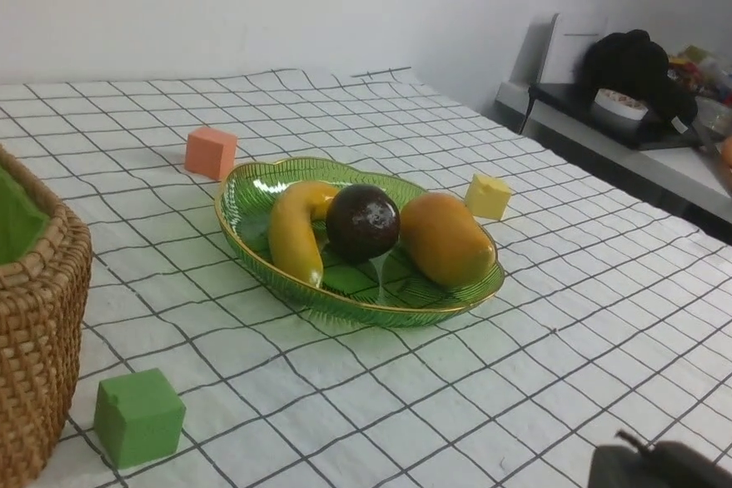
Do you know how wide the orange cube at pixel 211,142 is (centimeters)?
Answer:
I'd say 5 cm.
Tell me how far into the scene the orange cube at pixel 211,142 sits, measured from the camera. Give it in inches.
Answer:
It's 29 in away.
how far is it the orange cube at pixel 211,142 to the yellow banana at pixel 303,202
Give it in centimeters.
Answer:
About 14 cm apart.
